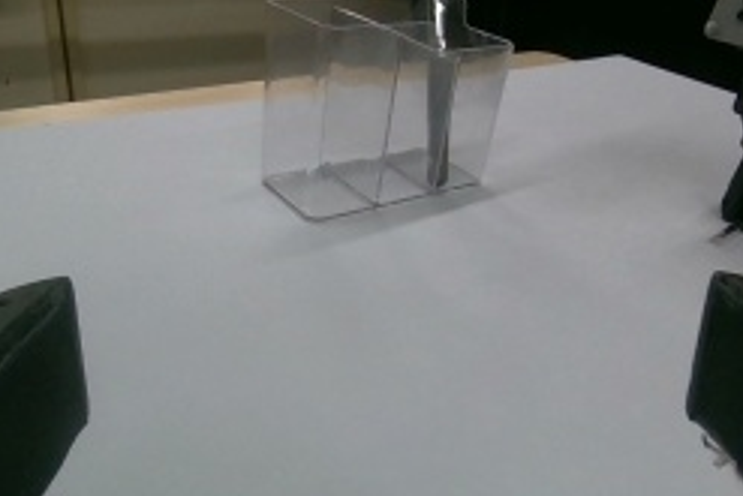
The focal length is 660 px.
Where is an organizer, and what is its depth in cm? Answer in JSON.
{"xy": [380, 100], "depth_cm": 32.0}
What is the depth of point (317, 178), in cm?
32.7
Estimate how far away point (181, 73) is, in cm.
163.9
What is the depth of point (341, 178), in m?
0.332
